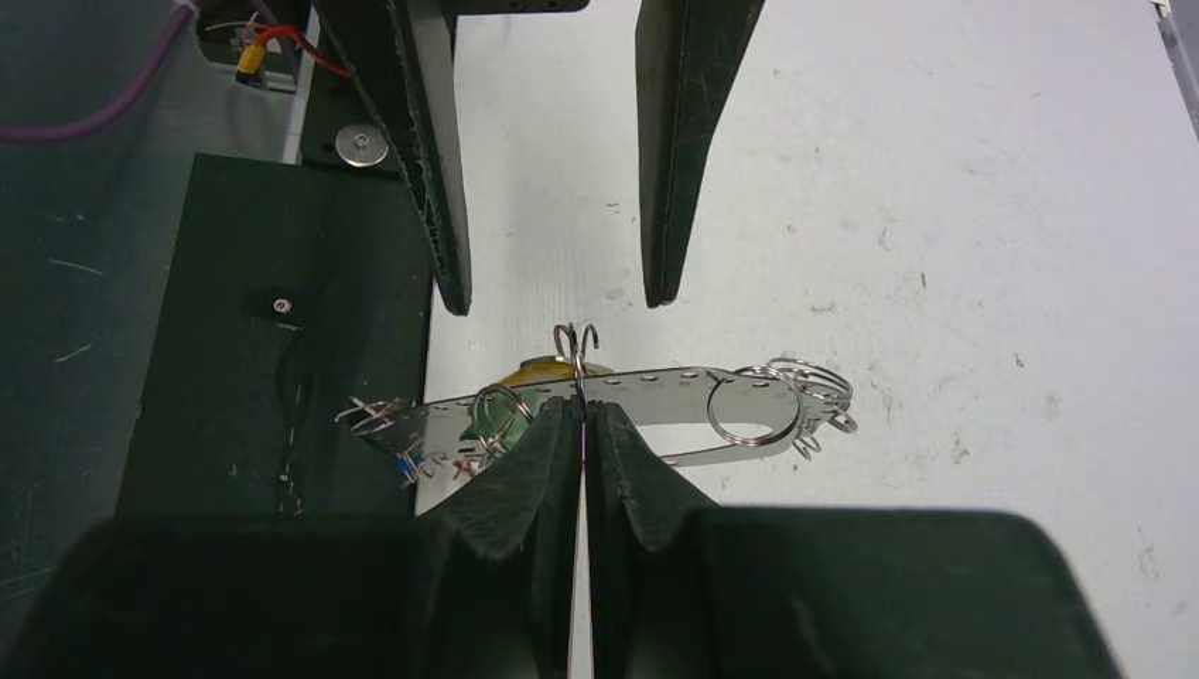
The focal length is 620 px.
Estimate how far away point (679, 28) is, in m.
0.112
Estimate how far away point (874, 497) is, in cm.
38.5
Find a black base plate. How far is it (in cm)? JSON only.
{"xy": [212, 311], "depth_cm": 31.5}
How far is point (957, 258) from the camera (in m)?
0.465
